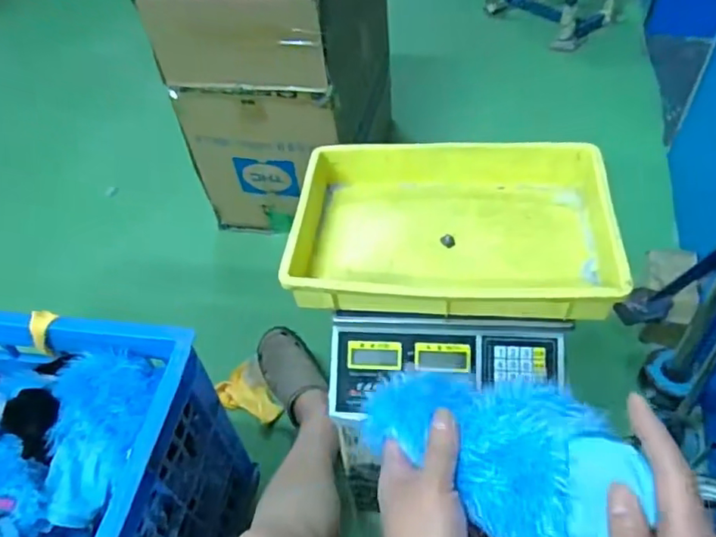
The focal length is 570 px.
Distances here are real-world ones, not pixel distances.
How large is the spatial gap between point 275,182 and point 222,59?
11.34 inches

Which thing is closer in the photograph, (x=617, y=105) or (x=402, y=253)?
(x=402, y=253)

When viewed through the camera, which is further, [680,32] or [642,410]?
[680,32]

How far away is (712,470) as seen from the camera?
39.21 inches

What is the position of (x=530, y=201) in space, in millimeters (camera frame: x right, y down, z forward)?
(218, -85, 720)

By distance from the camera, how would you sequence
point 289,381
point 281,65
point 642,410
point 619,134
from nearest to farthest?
point 642,410 < point 289,381 < point 281,65 < point 619,134

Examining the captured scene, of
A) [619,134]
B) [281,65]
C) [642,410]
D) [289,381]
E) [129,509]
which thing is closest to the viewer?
[642,410]

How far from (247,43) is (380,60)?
34.2cm

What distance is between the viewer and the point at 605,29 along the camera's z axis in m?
2.015

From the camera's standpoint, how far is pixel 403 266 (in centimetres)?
66.8

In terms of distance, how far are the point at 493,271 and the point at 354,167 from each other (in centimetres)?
23.5

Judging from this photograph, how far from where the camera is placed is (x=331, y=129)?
1.204 meters

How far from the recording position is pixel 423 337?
65.3cm

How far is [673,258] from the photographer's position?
117.9 cm

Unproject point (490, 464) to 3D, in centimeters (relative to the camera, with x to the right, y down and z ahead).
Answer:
(9.1, 13.5, 39.3)

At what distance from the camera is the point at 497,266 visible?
66.4 centimetres

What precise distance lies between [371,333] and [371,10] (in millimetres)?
937

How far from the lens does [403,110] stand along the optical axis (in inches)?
98.50

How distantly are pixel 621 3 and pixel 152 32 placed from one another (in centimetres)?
166.1

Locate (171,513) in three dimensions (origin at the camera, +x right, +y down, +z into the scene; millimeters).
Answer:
(-244, 320, 743)

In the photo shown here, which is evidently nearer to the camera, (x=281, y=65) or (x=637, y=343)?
(x=637, y=343)

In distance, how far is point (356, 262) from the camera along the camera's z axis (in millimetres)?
676

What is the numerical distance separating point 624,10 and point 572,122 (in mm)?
447
